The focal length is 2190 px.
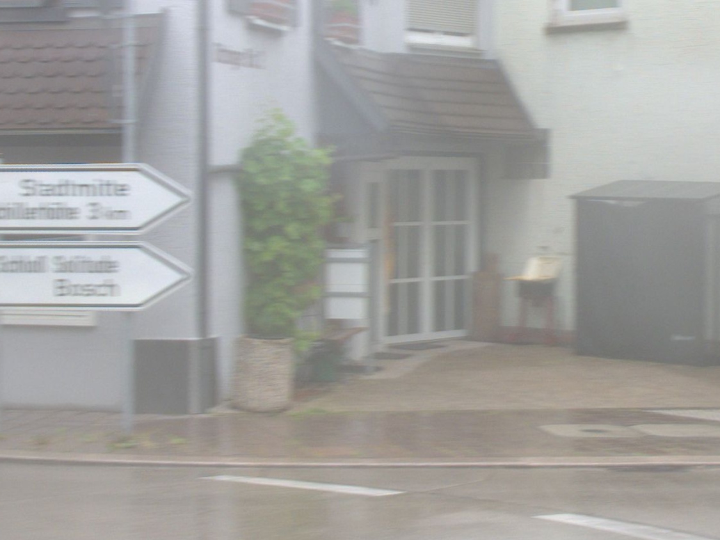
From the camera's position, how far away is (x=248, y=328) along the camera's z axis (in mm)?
18529

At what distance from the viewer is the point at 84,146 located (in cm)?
1803

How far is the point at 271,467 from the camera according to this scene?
50.2 ft

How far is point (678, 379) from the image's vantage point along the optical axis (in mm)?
20949

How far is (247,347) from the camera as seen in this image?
1853 cm

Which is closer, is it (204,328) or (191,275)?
(191,275)

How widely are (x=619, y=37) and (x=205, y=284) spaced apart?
26.2 feet

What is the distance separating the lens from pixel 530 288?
2530 centimetres

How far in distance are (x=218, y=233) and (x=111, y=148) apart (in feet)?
3.81

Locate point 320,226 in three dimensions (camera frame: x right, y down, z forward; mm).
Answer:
(-338, -375, 19014)

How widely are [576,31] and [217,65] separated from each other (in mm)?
7941

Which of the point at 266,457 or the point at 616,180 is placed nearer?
the point at 266,457

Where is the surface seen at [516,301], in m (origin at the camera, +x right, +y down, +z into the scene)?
(1.79, 0.36, 25.19)

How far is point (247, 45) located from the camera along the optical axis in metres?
18.4

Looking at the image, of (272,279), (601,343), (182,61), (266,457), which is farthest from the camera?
(601,343)

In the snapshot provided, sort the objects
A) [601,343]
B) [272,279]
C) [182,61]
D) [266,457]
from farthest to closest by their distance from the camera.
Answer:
[601,343] → [272,279] → [182,61] → [266,457]

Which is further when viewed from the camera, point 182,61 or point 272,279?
point 272,279

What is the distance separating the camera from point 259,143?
61.6 ft

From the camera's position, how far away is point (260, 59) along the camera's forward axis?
18743 millimetres

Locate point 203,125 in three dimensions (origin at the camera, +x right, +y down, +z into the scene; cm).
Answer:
(-127, -117, 1778)

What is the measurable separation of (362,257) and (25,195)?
5557 millimetres

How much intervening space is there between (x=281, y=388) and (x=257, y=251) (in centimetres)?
141

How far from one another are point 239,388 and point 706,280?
5.93 m
